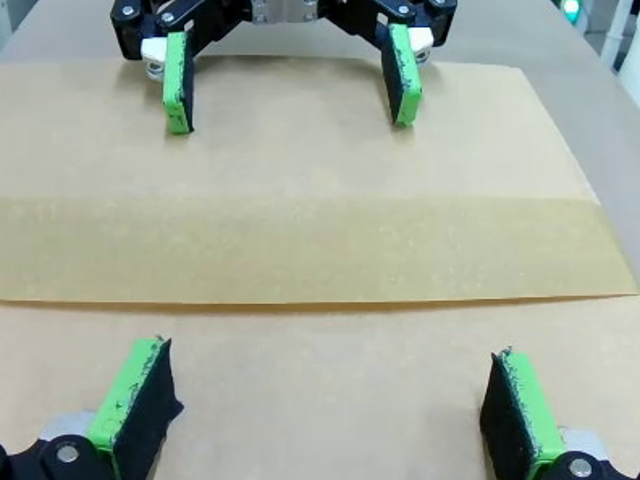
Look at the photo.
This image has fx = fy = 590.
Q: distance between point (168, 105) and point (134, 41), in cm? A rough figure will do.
5 cm
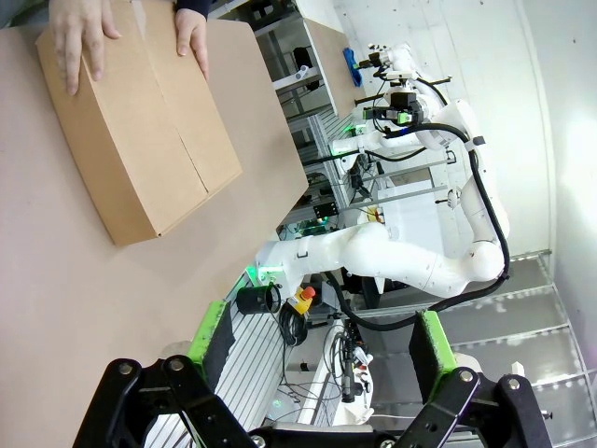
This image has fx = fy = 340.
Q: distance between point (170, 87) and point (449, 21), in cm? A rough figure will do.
301 cm
